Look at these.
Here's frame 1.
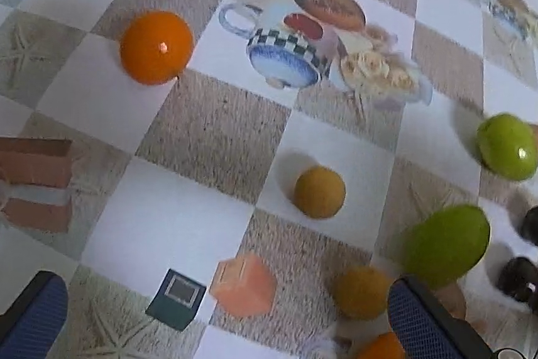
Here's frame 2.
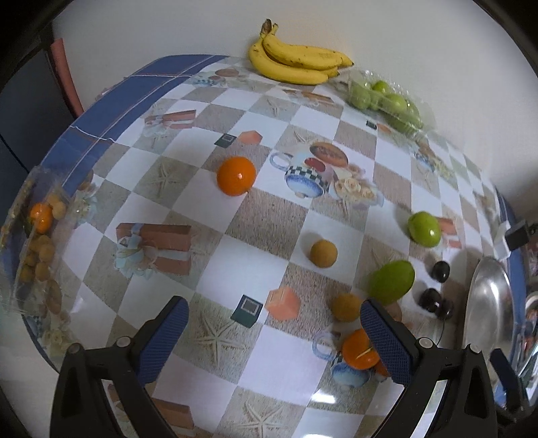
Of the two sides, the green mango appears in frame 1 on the right.
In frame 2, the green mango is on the right.
